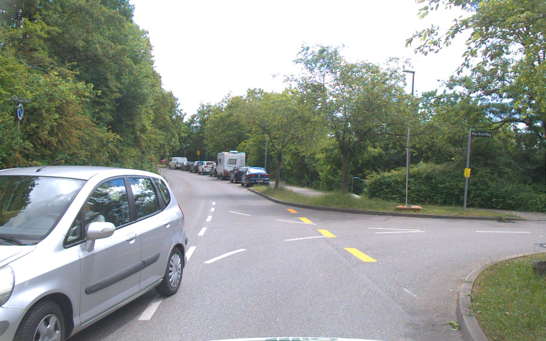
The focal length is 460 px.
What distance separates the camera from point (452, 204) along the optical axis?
17.7 m

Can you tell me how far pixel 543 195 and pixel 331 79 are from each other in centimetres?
963

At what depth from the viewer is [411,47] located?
539cm

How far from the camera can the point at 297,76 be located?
2003 centimetres

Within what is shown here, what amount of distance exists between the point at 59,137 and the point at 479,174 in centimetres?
1622

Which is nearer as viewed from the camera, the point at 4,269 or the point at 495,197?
the point at 4,269

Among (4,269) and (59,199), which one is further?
(59,199)

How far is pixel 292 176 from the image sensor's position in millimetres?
45621

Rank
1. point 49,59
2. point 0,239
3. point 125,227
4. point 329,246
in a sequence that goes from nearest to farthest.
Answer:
point 0,239
point 125,227
point 329,246
point 49,59

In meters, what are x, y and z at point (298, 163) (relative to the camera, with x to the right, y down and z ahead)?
(1.85, -0.38, 40.59)

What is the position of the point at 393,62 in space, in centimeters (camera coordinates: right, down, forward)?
(459, -397, 1816)

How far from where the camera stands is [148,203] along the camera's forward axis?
19.5 feet

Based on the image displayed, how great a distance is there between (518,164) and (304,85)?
9.73 meters

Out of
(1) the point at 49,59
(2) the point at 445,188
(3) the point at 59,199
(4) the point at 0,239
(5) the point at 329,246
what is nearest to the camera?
(4) the point at 0,239

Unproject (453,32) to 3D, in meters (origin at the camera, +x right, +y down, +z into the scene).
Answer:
(2.01, -1.47, 5.25)

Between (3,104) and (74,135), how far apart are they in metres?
4.31

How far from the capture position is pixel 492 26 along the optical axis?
4.69 m

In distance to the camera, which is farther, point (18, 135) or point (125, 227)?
point (18, 135)

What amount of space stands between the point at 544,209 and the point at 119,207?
1737cm

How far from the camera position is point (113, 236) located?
4069 mm

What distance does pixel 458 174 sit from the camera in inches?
810

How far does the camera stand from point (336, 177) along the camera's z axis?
2832 centimetres

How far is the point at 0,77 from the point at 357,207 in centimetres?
1202
